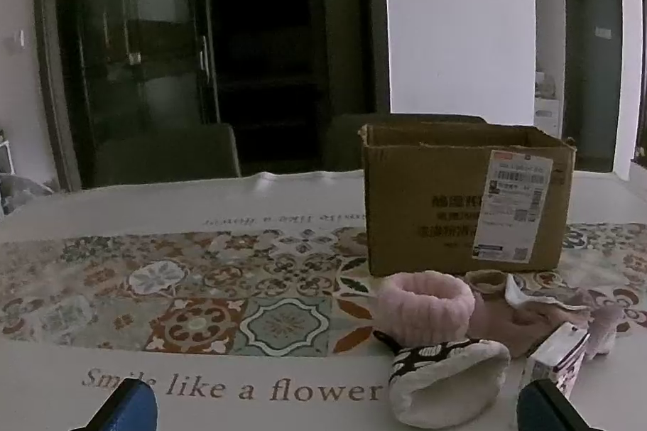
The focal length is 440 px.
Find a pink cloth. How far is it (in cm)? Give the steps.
Location: (422, 309)
Opposite edges: (376, 308), (474, 308)
Apparent size = 474 - 376 = 98 px
Physical size ~ 8.4 cm
Distance from the camera = focal length * physical size / apparent size = 440 * 8.4 / 98 = 37.7 cm
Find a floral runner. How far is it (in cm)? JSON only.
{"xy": [261, 292], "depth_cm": 48.6}
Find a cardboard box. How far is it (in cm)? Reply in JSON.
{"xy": [449, 190], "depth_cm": 44.6}
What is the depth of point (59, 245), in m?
0.651
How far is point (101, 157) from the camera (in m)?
0.946
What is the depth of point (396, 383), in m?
0.289
